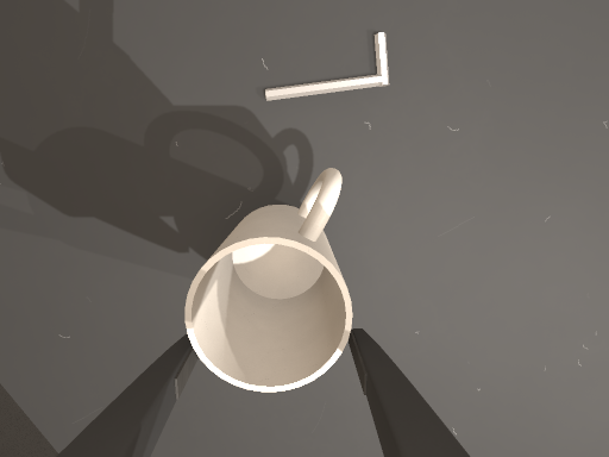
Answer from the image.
dist the mug located at (272, 296) to the hex key located at (343, 82) (centimetres)? Use a full sentence. -> Going straight from the mug located at (272, 296) to the hex key located at (343, 82) covers 16.4 centimetres.
How far from the camera would you say the mug located at (272, 296) is (centimetres)? Tell me briefly. -> The mug located at (272, 296) sits 26.4 centimetres from the camera.
Checking: how far is point (579, 276) from point (206, 299) (centimetres)? Tell me briefly. -> From point (579, 276) to point (206, 299) it is 28.9 centimetres.
camera to point (491, 56) distance pls
I need it in centimetres. Tell me briefly. -> Point (491, 56) appears at a camera distance of 23.7 centimetres.
